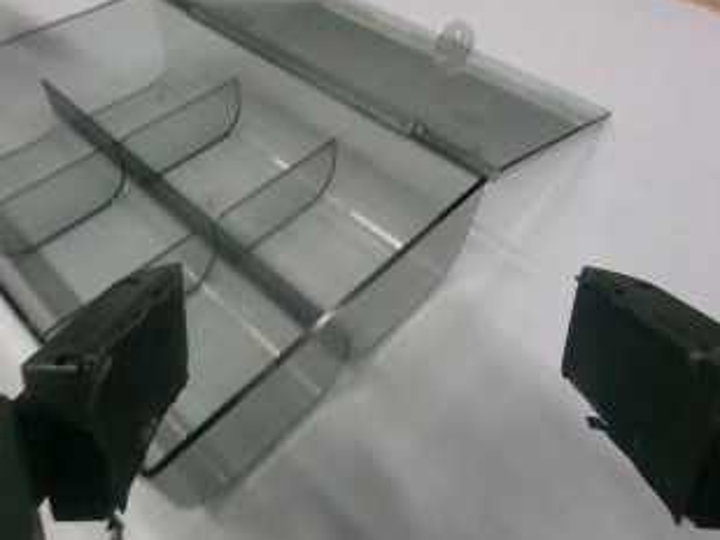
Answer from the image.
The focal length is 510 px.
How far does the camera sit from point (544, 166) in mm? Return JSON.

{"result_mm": 231}

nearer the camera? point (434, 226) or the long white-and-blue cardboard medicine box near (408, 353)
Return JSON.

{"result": null}

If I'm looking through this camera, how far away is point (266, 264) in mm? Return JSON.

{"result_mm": 185}

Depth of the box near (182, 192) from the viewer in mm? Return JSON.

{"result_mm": 207}

